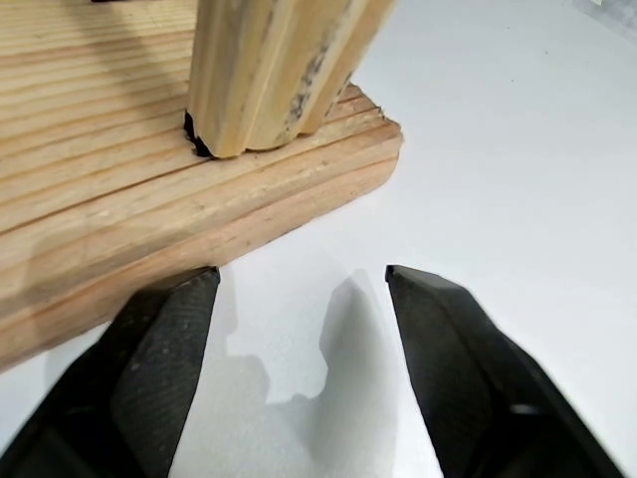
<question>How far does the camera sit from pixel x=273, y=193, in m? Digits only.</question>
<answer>0.097</answer>
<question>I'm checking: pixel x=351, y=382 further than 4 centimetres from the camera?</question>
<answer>Yes</answer>
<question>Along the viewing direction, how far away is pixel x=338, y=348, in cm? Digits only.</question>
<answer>9.6</answer>
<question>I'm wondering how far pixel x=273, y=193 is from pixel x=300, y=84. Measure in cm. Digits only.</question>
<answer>3.2</answer>
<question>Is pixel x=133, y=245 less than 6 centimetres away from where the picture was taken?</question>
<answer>No</answer>
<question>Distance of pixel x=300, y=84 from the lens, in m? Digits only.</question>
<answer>0.082</answer>
